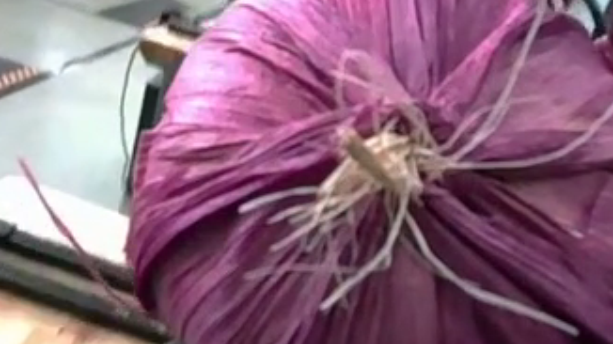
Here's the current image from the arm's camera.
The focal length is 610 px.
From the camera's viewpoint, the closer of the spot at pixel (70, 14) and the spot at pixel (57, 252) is the spot at pixel (57, 252).
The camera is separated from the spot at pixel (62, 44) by 384.3 cm.
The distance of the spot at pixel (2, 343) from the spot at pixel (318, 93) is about 52.6 cm.
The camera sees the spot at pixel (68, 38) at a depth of 399.0 cm.
